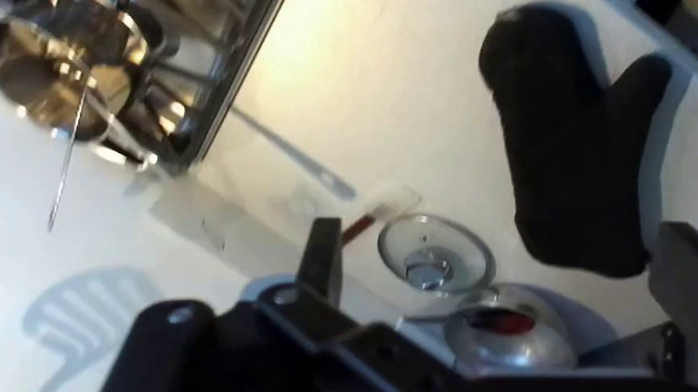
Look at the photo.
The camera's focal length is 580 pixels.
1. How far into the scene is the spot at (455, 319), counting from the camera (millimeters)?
846 millimeters
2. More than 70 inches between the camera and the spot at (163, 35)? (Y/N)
N
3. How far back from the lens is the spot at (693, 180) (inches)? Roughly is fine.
24 inches
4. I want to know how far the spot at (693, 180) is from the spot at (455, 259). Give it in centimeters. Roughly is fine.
34 centimeters
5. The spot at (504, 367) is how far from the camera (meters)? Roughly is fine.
0.89 meters
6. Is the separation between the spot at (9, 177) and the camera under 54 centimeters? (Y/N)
N
